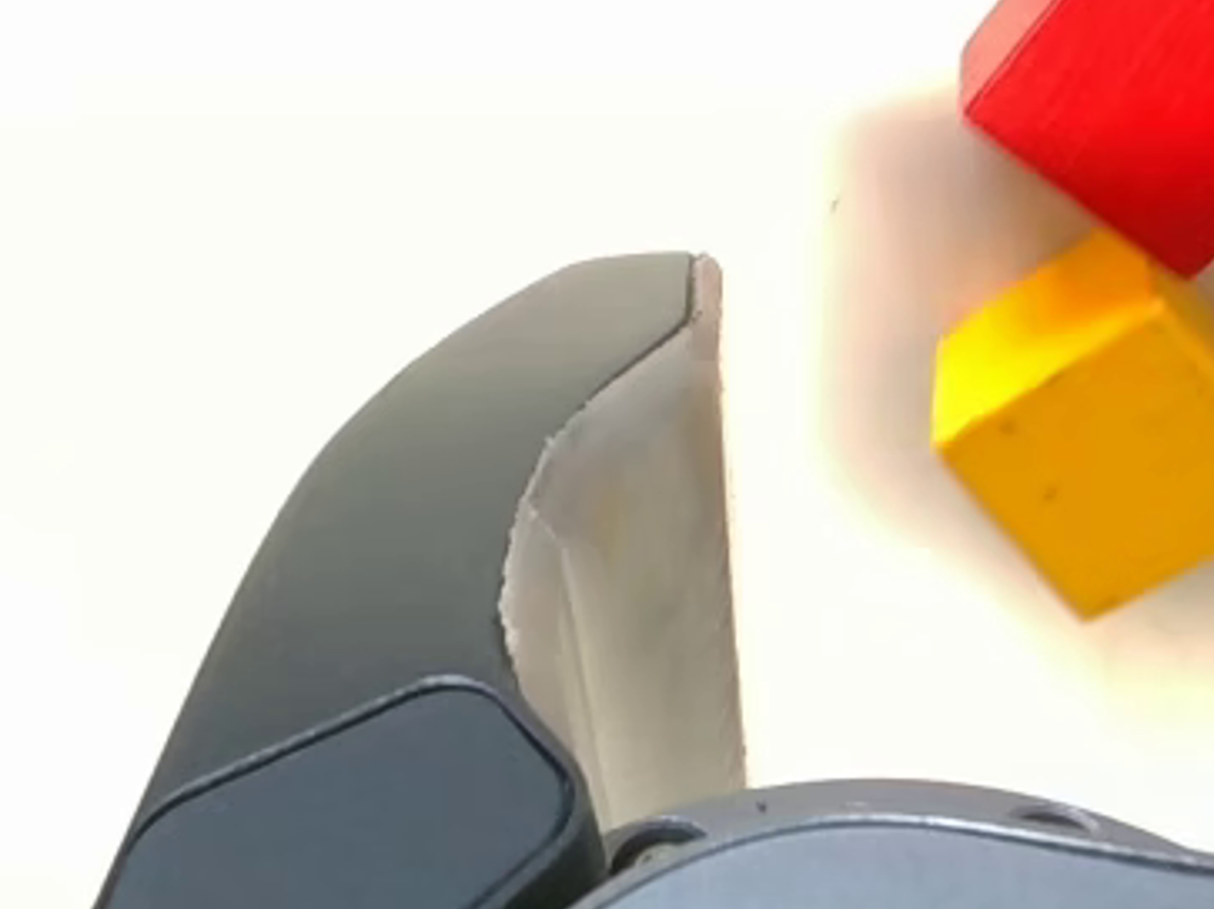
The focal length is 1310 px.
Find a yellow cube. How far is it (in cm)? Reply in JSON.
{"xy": [1105, 419], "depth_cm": 19.0}
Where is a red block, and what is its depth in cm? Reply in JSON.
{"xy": [1172, 61], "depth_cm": 16.6}
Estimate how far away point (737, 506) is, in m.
0.257
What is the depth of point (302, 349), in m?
0.257
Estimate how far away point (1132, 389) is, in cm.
18.7
